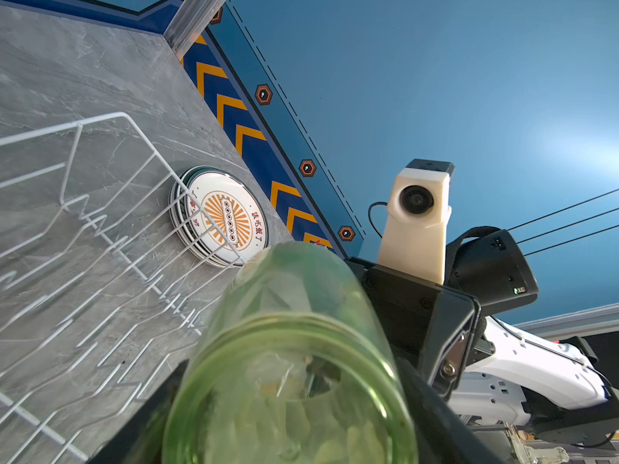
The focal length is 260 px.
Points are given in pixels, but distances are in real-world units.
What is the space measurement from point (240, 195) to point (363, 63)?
14.37 inches

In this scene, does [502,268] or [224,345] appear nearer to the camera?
[224,345]

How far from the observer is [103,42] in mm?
417

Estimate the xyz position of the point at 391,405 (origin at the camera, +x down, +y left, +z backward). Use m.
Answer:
(0.040, -0.020, -0.066)

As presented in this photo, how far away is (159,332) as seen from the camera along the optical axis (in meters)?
0.329

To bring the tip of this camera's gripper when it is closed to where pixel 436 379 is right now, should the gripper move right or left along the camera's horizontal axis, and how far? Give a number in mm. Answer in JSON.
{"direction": "right", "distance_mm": 83}

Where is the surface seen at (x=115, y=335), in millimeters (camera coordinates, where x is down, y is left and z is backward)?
(111, 224, -288)

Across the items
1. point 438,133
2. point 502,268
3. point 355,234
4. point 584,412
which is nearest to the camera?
point 502,268

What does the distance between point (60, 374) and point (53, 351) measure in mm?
22

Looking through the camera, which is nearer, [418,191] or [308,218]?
[418,191]

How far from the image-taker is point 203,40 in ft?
1.983

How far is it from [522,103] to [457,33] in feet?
0.574

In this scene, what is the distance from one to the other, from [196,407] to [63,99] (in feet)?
1.502

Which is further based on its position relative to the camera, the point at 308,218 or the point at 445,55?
the point at 308,218

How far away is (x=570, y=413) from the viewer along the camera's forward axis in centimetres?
35.1

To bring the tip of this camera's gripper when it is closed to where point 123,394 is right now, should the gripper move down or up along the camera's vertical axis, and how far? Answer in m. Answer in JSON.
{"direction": "down", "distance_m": 0.117}

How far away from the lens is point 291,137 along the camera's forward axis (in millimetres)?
649

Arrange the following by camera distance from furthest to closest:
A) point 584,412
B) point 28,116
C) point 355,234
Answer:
point 355,234 > point 584,412 > point 28,116

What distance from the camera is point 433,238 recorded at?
186 millimetres

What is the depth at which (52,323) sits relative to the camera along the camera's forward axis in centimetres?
24.7

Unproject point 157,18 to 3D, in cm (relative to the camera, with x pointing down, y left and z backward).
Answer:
(-43.3, 33.0, -53.6)

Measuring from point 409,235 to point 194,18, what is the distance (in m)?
0.678

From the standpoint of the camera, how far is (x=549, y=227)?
1.948ft

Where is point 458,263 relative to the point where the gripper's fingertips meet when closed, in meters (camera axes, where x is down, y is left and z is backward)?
(-0.021, -0.147, -0.161)

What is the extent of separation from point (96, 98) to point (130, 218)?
0.188 m

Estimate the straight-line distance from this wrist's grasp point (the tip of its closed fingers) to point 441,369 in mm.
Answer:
113

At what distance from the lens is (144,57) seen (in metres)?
0.484
